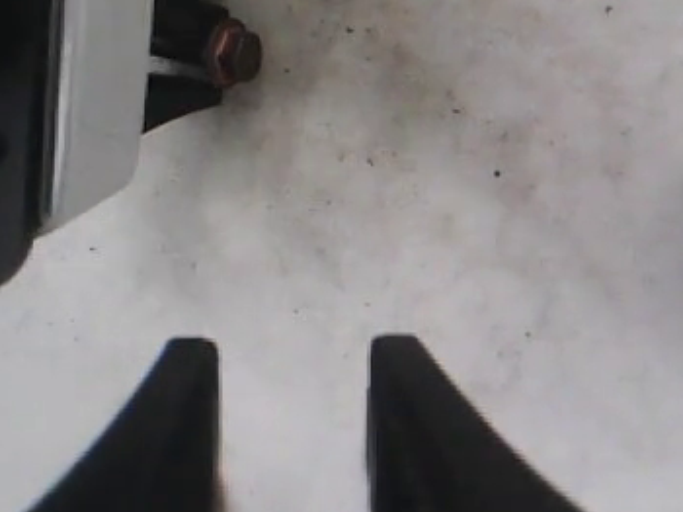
### What's the distance to point x=350, y=227 from the camera position?
1: 27.4 cm 2: 12.6 cm 3: 60.0 cm 4: 131.1 cm
1

### Compute the depth of point x=14, y=290 in camera coordinates.
1: 32.7 cm 2: 69.4 cm 3: 147.5 cm 4: 313.3 cm
1

### Guess how far point x=71, y=372 is from the lens.
1: 142.0 cm 2: 32.4 cm 3: 86.8 cm 4: 53.1 cm
2

### Does point x=451, y=94 fall at a range of less than 20 cm from the camera?
1: No 2: Yes
1

### Which is farther from the spot the photo was taken from, point x=71, y=497 or point x=609, y=405?
1: point x=609, y=405 2: point x=71, y=497
1

### What is the distance between the camera and point x=582, y=288?
1: 14.0 cm 2: 25.4 cm
2

### Point x=71, y=372 and point x=350, y=227: distance?
1: 11.6 cm 2: 44.7 cm 3: 22.7 cm
1

